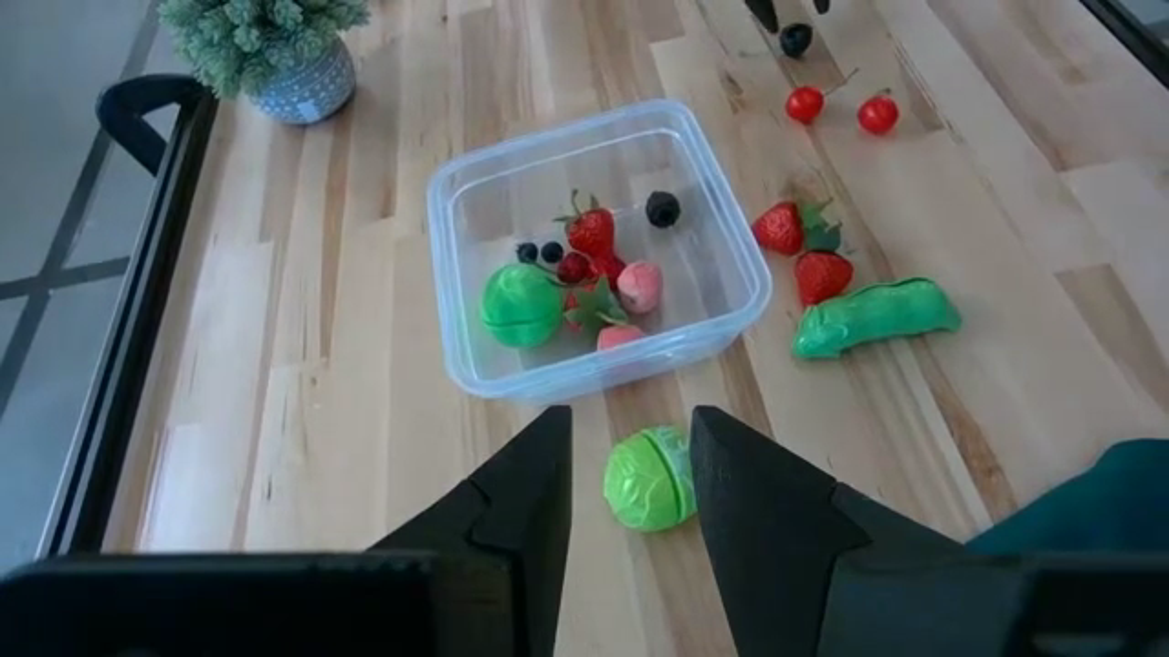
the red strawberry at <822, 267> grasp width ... 3.1 centimetres
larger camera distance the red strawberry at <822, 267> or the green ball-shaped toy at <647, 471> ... the red strawberry
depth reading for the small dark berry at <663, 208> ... 38.9 centimetres
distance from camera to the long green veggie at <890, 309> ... 32.4 centimetres
